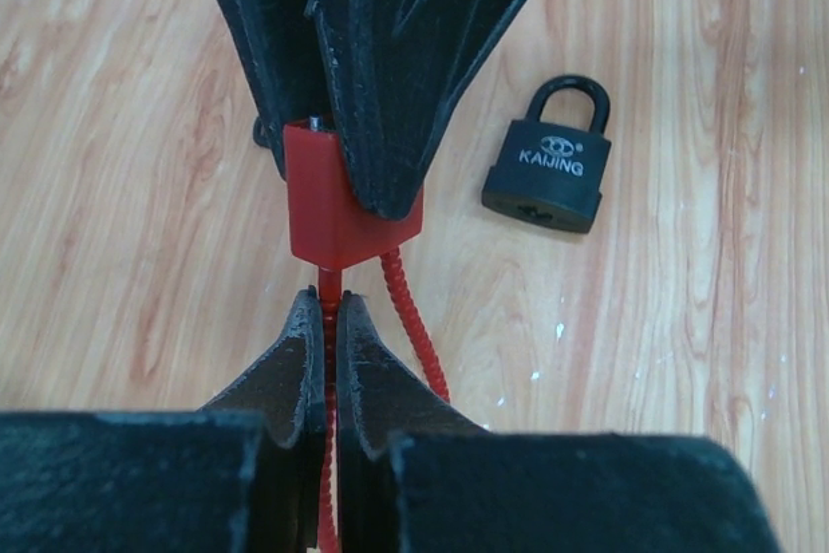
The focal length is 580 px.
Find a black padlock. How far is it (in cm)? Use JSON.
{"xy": [543, 181], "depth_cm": 29.0}
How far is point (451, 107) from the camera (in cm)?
12.2
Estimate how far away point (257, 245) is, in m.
0.34
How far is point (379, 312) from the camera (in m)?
0.32
